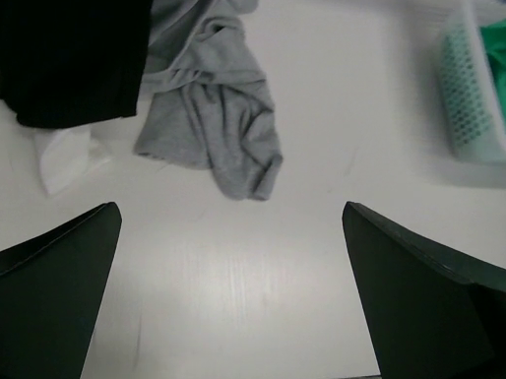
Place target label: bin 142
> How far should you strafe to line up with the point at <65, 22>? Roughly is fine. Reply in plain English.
Estimate: 124 millimeters to the left.
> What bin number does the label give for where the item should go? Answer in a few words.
Bin 142
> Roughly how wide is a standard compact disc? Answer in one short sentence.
A standard compact disc is about 12 centimetres across.
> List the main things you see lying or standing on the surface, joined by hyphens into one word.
cloth-basket
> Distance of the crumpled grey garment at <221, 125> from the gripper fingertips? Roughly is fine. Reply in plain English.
284 millimeters in a straight line.
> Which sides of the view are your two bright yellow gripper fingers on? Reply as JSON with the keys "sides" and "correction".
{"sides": ["left", "right"], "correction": "The gripper fingers are black, not bright yellow."}
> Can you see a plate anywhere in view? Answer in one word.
No
